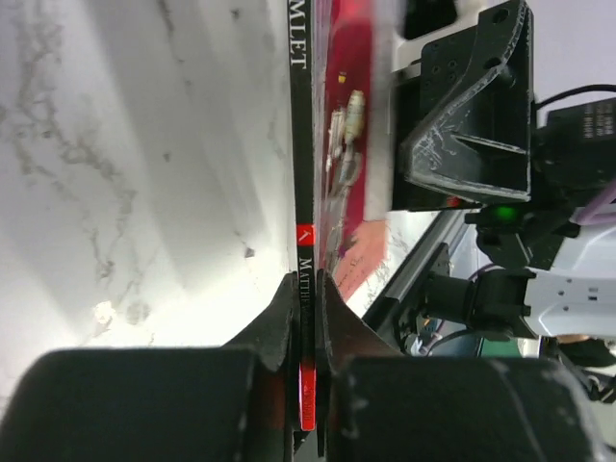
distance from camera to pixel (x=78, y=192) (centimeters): 17
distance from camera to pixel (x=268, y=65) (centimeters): 26
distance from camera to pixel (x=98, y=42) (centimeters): 17
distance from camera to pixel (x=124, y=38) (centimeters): 18
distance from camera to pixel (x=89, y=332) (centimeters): 18
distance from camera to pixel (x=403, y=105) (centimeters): 24
